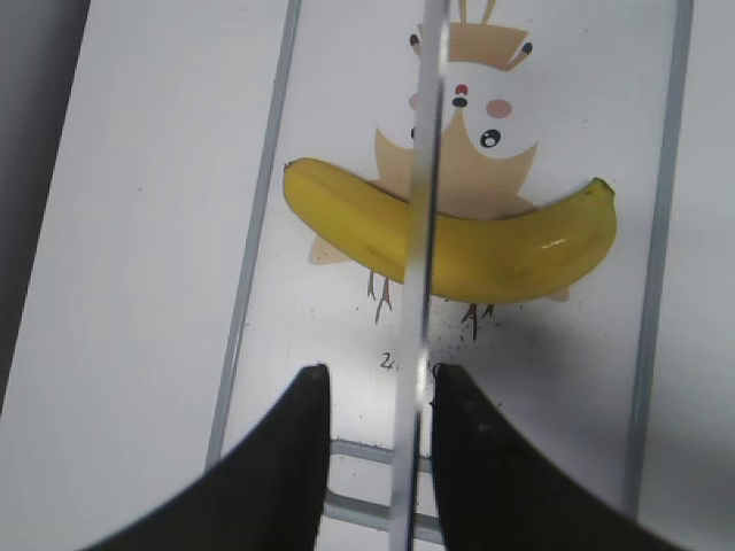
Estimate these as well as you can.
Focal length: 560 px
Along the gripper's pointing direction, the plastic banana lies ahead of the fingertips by 14cm.
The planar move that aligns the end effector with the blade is 3cm right and 7cm up.
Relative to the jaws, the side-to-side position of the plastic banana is 6cm right.
